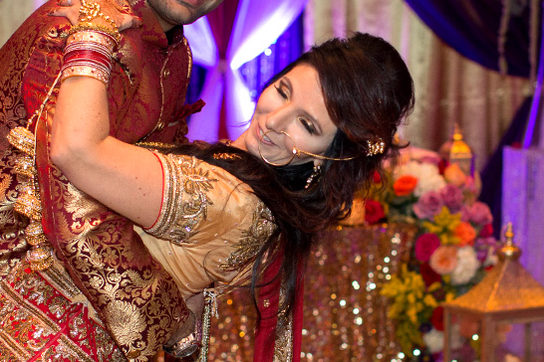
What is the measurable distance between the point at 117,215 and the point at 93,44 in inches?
11.2

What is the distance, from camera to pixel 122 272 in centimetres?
192

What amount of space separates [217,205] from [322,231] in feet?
0.99

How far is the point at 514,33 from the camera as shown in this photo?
22.2 ft

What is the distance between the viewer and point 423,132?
6922mm

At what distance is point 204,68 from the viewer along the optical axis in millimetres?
6633

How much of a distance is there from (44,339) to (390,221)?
2715 mm

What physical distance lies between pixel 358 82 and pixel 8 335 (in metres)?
0.79

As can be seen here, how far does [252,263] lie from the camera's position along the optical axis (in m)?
2.19

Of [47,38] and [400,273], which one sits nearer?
[47,38]

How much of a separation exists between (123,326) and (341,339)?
2.57m

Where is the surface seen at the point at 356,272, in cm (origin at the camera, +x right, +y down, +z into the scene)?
(32, 35, 442)

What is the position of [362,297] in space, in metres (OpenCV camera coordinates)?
(0.34, 0.44, 4.44)

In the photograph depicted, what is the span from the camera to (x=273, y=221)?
2113 mm

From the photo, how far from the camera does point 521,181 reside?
593 centimetres

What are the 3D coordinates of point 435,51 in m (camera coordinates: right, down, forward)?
(0.96, -0.76, 6.90)

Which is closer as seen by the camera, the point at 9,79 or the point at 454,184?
the point at 9,79

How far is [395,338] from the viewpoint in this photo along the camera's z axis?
4495mm

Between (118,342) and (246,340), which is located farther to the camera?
(246,340)

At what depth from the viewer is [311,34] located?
680 centimetres

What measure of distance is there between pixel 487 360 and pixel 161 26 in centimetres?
230
